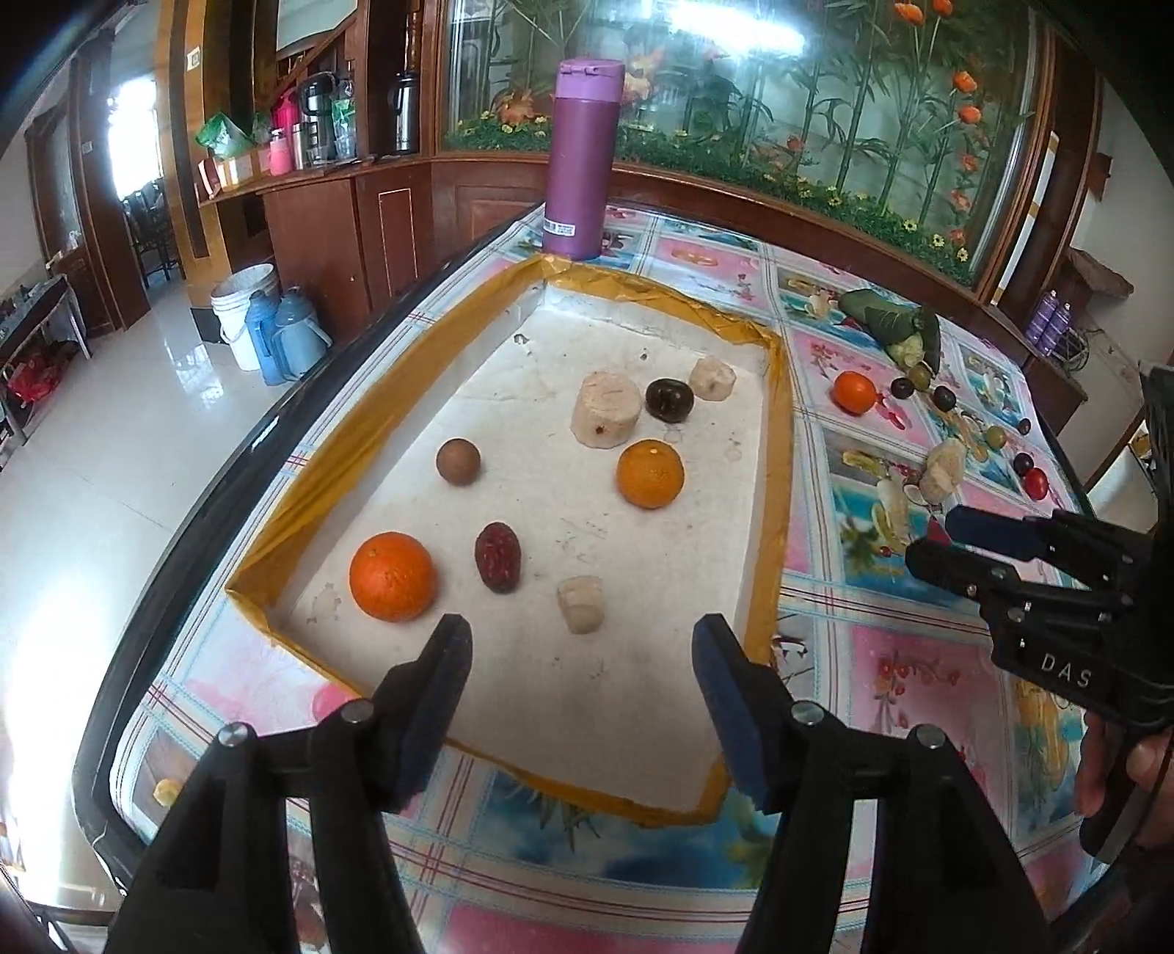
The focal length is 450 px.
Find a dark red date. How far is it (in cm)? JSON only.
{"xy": [497, 556], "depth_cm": 17.8}
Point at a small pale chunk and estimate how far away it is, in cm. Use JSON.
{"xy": [582, 604], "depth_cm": 17.8}
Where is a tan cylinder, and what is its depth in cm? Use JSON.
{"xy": [606, 408], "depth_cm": 22.1}
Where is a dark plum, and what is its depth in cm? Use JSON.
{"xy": [666, 398], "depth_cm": 24.7}
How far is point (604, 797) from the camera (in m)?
0.109
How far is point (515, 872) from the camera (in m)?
0.113
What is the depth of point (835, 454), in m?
0.262
